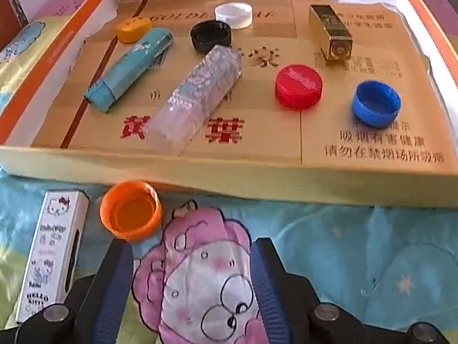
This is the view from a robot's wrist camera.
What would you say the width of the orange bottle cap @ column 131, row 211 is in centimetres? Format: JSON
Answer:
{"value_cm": 3.1}
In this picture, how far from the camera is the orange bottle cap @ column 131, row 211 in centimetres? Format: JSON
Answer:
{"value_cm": 17.3}
